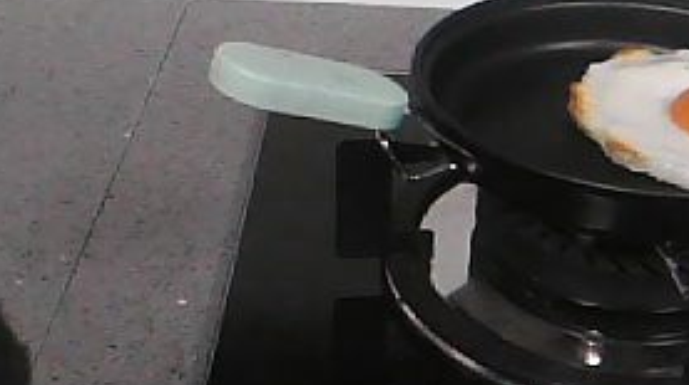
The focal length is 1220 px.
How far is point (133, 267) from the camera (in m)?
0.472
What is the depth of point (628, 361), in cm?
41.5
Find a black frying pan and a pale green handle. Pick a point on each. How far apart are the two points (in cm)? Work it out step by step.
Black frying pan: pixel (498, 63), depth ≈ 49.1 cm
Pale green handle: pixel (269, 80), depth ≈ 36.2 cm
Difference across the image ≈ 7.7 cm
Depth difference = 49.1 − 36.2 = 12.9 cm
Total distance = √(difference across the image² + depth difference²) = √(7.7² + 12.9²) = 15.0 cm
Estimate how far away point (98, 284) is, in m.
0.459
